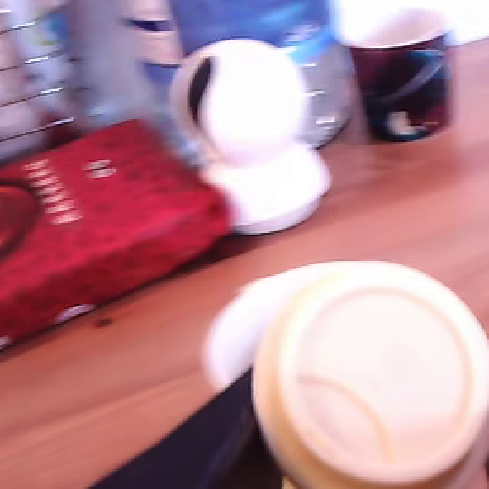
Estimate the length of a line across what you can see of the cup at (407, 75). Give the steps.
True size: about 6.8 cm
Edges: (360, 89), (449, 64)
Size in the image = sqrt((449 - 360)^2 + (89 - 64)^2) = 92 px
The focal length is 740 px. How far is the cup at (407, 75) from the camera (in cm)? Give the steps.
Depth = focal length * true size / size in the image = 740 * 6.8 / 92 = 54.7 cm
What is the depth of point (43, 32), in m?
0.551
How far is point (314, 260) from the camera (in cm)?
45.3
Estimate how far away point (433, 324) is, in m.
0.110
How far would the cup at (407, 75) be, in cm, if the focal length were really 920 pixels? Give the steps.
Depth = focal length * true size / size in the image = 920 * 6.8 / 92 = 68.0 cm
